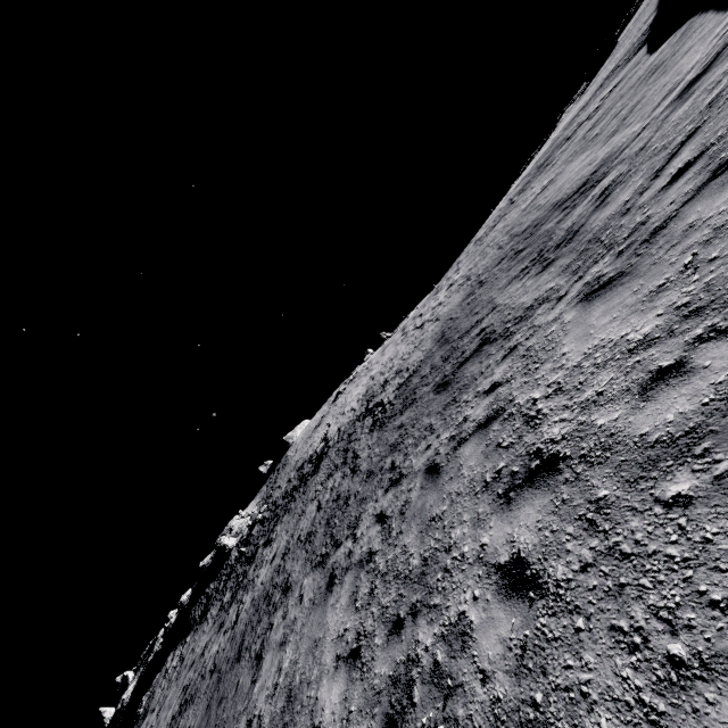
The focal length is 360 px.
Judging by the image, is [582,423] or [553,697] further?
[582,423]

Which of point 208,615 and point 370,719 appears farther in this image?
point 208,615

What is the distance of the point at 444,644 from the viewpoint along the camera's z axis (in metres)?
3.46

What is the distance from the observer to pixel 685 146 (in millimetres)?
5508

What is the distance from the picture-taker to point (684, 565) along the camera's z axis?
1911 mm

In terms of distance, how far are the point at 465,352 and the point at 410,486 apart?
4546mm

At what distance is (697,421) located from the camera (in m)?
2.32

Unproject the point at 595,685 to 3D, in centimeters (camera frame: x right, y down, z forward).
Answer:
(126, 174, 197)

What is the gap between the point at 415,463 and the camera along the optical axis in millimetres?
8414

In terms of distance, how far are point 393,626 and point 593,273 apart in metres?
6.00

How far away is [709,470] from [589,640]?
1.21 meters

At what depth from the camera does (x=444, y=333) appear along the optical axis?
15.0 metres

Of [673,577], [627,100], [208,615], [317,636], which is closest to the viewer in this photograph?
[673,577]

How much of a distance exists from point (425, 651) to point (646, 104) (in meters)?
13.5

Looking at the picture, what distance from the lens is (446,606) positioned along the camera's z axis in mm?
3789

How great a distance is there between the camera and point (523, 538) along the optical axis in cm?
326

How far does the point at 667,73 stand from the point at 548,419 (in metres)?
11.6

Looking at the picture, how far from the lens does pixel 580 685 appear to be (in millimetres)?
2047

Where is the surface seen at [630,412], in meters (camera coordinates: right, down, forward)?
(2.14, 0.39, 2.93)

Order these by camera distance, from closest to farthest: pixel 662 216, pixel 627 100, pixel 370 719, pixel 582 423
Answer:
pixel 582 423, pixel 370 719, pixel 662 216, pixel 627 100

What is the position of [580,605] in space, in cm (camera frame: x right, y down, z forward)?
(140, 156, 235)

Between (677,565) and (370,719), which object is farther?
(370,719)

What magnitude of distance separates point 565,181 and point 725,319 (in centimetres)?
1270
